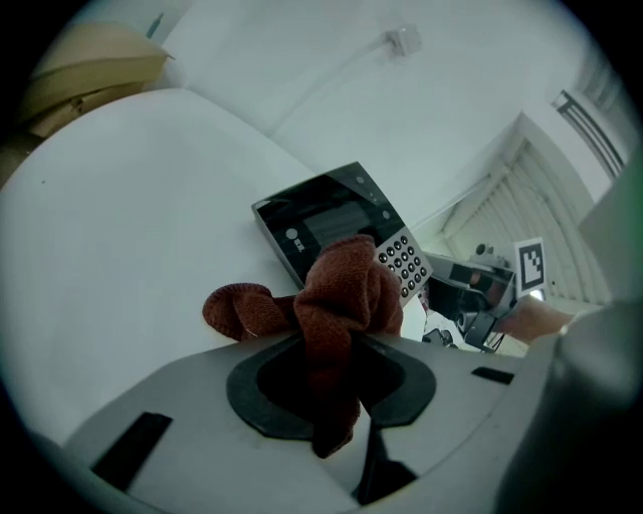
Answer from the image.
How far apart are pixel x=399, y=139 and the bunched red-brown cloth at x=342, y=301 in real space, point to point? (Unit: mm)
736 millimetres

How much distance separates the camera from pixel x=436, y=138? (Unit: mm)
548 millimetres

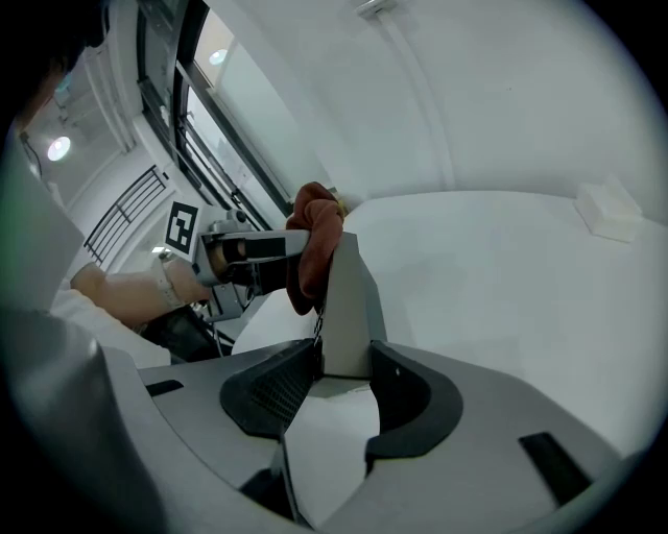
How far apart are pixel x=294, y=130 and the cloth at x=314, y=246 in real space, point to point? (Unit: mm)
1034 millimetres

How much distance separates the camera from the cloth at x=314, y=246? (Unit: mm)
150 millimetres

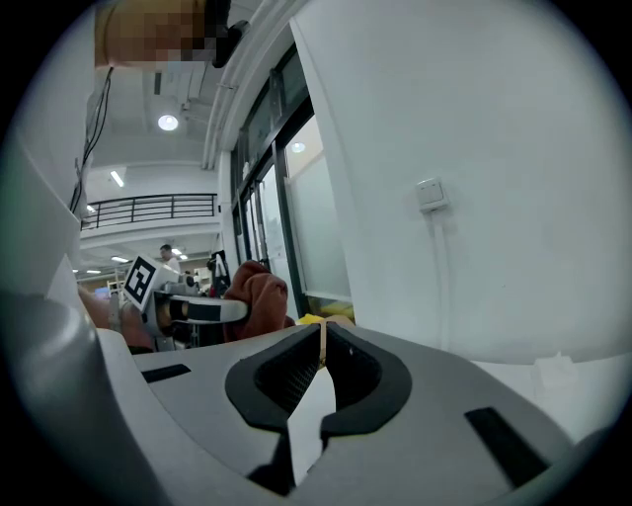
How far apart are the switch at x=432, y=195 and pixel x=203, y=142 in real space, point to point? (Unit: mm)
5242 millimetres

How much distance separates the camera from the switch at x=432, y=195? (Unit: mm)
355 millimetres

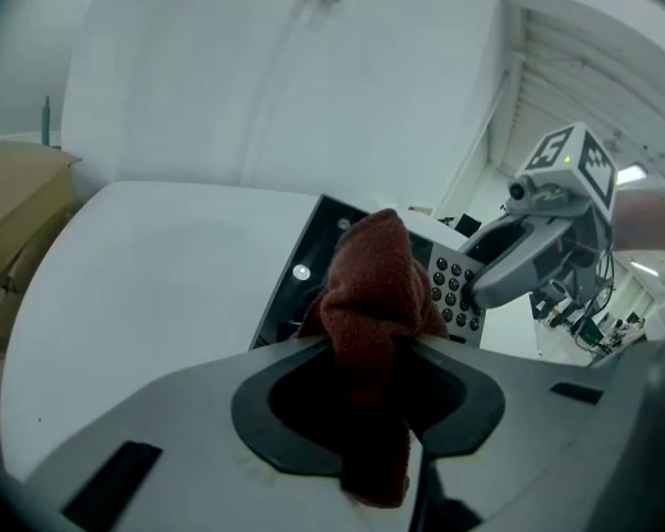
How far apart are pixel x=444, y=163 and pixel x=281, y=324 in real space, point to point? (Unit: mm)
1560 millimetres

How much distance separates the camera from pixel x=305, y=67? (Unit: mm)
293 millimetres

